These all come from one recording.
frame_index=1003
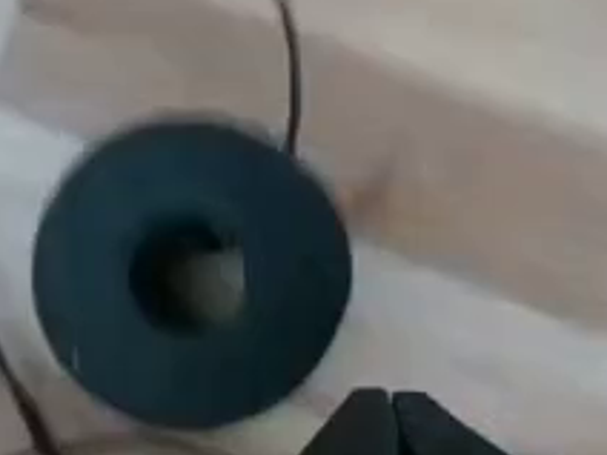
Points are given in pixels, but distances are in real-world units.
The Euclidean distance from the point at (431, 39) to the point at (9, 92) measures 11 centimeters.
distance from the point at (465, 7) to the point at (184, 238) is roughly 9 centimeters
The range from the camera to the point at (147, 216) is 19 centimeters.
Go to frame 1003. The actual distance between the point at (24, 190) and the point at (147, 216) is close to 6 centimeters.
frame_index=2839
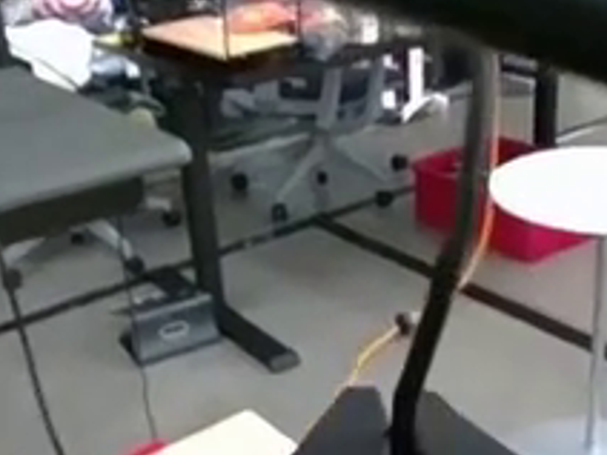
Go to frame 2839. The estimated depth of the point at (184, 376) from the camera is 235 centimeters.
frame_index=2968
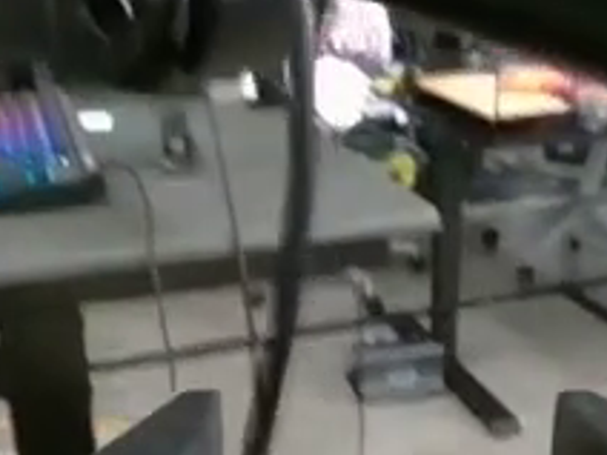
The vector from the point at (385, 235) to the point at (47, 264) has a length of 31 centimeters.
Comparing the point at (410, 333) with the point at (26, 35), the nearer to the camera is the point at (26, 35).
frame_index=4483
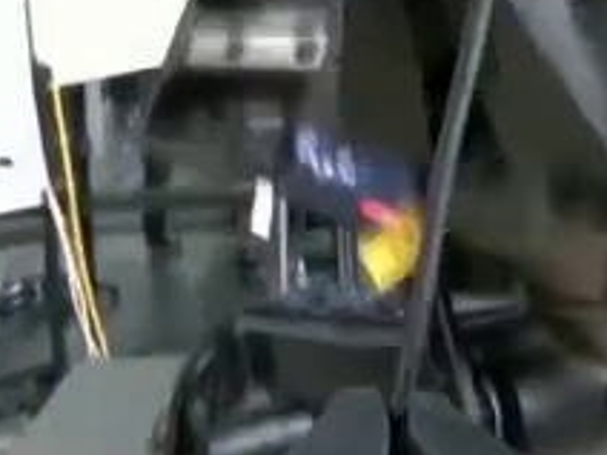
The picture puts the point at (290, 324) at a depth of 45 centimeters.
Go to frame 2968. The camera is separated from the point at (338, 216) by 89 centimeters.
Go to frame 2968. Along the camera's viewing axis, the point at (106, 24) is 26 centimeters out.
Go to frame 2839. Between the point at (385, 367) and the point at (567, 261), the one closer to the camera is the point at (385, 367).
